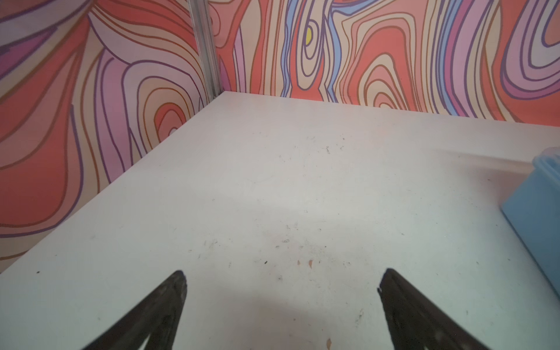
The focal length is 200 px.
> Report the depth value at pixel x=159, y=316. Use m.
approx. 0.075 m
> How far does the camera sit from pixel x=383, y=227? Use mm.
approx. 237 mm
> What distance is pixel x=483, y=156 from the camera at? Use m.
approx. 0.340 m
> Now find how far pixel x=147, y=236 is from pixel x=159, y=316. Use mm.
approx. 189 mm
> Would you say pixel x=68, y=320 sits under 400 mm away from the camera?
yes
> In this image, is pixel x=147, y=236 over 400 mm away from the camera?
no
